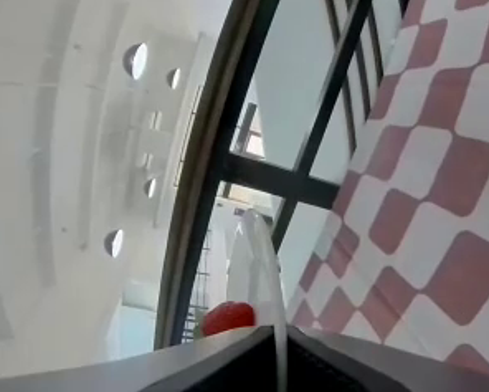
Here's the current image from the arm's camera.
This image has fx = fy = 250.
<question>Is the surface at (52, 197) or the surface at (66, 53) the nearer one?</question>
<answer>The surface at (66, 53)</answer>
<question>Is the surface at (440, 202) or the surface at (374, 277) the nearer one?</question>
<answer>The surface at (440, 202)</answer>
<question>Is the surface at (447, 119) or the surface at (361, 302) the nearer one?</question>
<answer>The surface at (447, 119)</answer>
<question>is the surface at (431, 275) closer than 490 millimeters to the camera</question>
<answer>Yes</answer>
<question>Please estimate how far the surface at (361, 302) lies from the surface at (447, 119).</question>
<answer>273 millimeters</answer>
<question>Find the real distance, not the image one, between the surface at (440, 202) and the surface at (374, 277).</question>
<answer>137 millimeters</answer>
